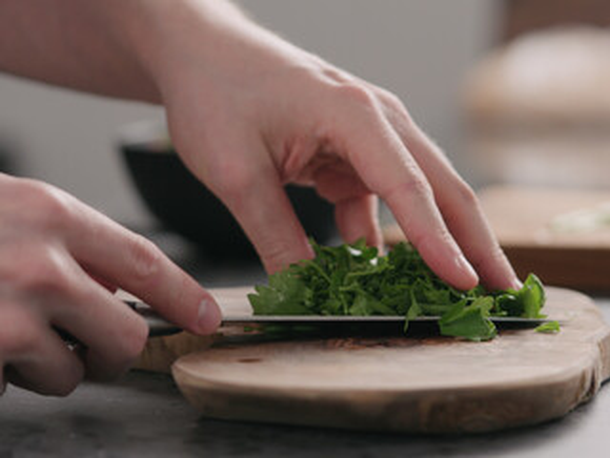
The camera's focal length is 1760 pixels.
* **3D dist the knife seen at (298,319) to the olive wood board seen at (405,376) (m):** 0.08
